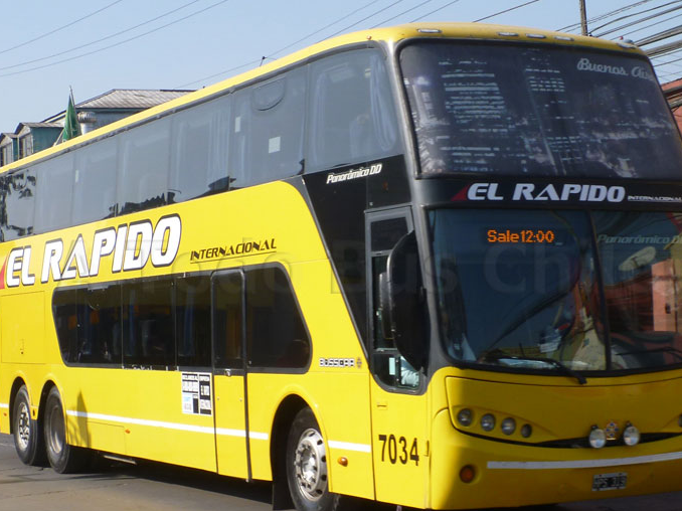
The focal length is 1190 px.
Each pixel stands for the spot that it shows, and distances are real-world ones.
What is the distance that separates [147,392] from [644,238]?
6.41 meters

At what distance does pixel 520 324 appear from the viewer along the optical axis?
27.9 feet

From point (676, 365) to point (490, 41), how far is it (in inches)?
113

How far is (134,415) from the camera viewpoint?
45.0 ft

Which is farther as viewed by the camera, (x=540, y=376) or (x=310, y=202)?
(x=310, y=202)

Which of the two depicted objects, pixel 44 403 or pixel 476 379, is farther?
pixel 44 403

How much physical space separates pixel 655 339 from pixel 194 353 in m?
5.16

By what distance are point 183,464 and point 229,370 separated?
5.09 feet

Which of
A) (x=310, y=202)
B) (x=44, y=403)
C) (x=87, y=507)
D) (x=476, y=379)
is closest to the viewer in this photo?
(x=476, y=379)

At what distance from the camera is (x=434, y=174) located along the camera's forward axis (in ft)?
28.5

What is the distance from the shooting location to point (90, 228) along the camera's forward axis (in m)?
15.0

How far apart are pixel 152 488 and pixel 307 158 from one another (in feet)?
17.1

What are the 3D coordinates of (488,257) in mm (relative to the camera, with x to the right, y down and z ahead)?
(1066, 11, 8587)

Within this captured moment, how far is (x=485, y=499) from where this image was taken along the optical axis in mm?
8352

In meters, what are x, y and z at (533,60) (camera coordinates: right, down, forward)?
(1.53, -1.54, 9.40)

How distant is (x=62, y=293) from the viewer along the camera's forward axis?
51.7 feet

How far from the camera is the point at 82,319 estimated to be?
15.1 m

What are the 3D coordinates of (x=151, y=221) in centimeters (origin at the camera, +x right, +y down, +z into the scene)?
(-214, -38, 1340)

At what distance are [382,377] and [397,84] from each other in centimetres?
225

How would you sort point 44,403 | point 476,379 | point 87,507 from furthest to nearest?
point 44,403 > point 87,507 > point 476,379

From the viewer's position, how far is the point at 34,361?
54.7 feet

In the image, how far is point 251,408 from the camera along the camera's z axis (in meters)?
11.2

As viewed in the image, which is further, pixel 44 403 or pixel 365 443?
pixel 44 403
